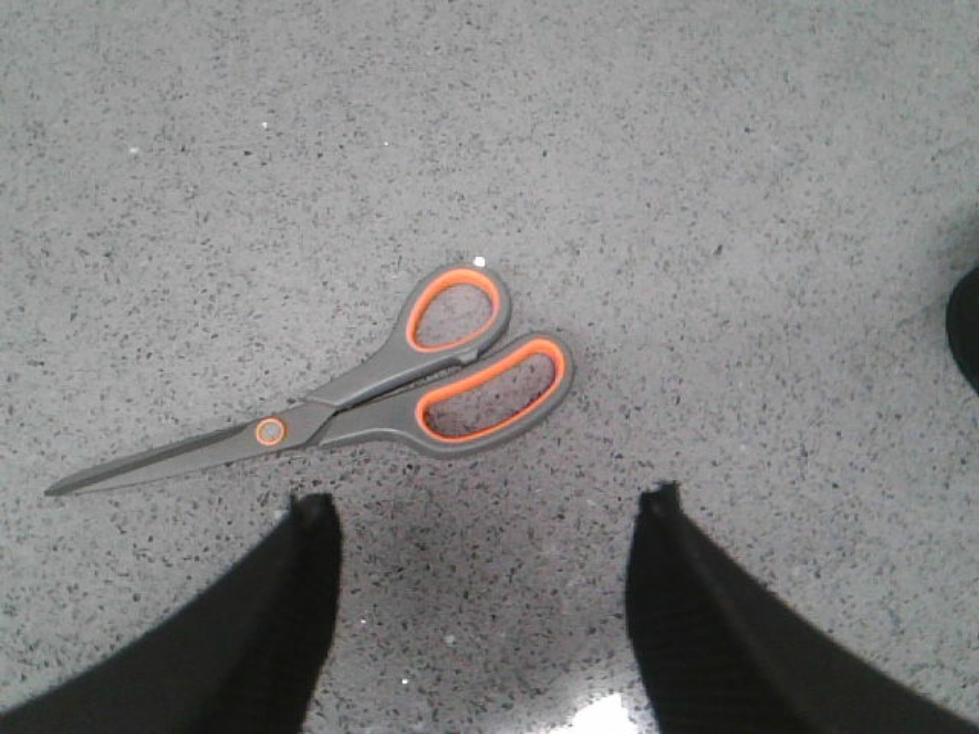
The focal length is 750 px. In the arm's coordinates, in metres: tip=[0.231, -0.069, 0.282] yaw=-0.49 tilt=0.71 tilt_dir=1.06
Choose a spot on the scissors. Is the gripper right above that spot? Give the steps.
Scissors: pixel (348, 412)
Where the gripper would land: (460, 588)
Gap right in the picture ~ -0.046 m
Gap up in the picture ~ 0.064 m
Picture right, in the arm's axes = (cos(yaw), sin(yaw)) = (cos(-0.49), sin(-0.49)) = (0.882, -0.471)
Picture up, in the arm's axes = (-sin(yaw), cos(yaw)) = (0.471, 0.882)
Move = gap right * picture right + gap up * picture up = -0.046 * (0.882, -0.471) + 0.064 * (0.471, 0.882) = (-0.010, 0.078) m
Target = tip + move = (0.231, -0.069) + (-0.010, 0.078) = (0.221, 0.009) m
Length of the move = sqrt((-0.010)**2 + 0.078**2) = 0.079 m
Lined up (within 0.02 m)? 0.079 >= 0.02, so no
